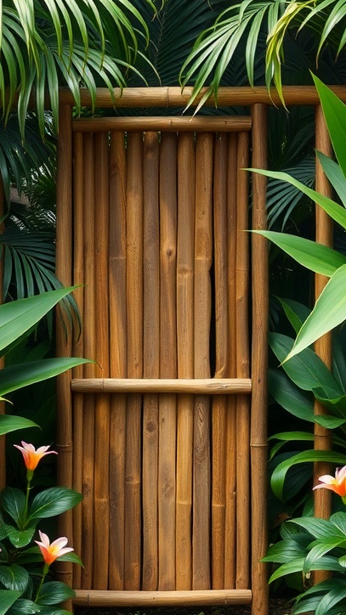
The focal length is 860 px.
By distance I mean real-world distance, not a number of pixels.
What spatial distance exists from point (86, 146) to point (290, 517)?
157 cm

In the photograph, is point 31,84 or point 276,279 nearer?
point 31,84

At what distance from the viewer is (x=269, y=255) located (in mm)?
3329

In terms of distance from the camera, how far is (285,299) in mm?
3282

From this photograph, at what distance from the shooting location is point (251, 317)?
324cm

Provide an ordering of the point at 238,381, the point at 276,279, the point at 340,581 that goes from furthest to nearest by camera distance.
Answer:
the point at 276,279 → the point at 238,381 → the point at 340,581

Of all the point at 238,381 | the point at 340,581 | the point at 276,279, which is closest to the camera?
the point at 340,581

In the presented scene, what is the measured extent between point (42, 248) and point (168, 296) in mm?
494

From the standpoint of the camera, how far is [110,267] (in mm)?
3138

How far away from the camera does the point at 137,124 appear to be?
3.08m

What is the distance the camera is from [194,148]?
10.3 feet

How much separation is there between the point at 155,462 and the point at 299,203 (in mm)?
1212

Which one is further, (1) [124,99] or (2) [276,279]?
(2) [276,279]

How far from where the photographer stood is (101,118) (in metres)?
3.08

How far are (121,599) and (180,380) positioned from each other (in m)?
0.82

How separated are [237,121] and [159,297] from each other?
2.26 feet

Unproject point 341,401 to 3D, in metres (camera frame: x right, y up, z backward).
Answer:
(0.58, -0.32, -2.95)

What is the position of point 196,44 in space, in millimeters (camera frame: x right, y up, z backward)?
(81, 899, -2964)

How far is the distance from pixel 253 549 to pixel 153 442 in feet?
1.73

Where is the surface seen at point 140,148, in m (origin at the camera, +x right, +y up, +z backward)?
(-0.12, 0.58, -3.12)

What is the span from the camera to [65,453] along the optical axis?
309 centimetres

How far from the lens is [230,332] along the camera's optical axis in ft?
10.4

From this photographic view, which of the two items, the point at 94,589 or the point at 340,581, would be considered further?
the point at 94,589
